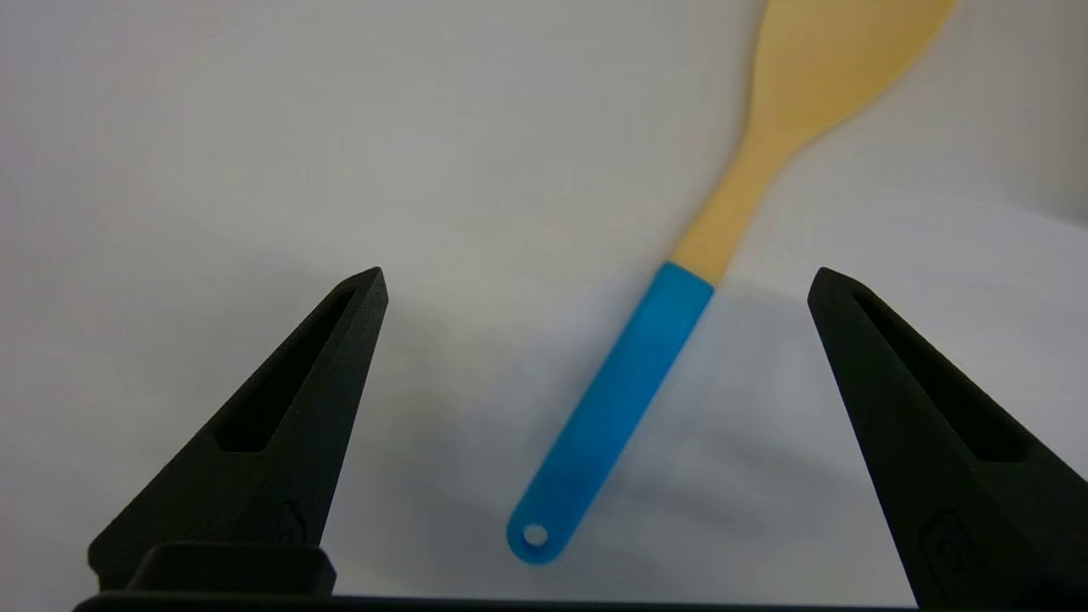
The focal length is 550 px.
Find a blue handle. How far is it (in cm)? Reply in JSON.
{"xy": [602, 423], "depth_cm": 15.6}
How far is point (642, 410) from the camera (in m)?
0.156
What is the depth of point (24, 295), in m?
0.190
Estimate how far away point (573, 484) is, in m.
0.155
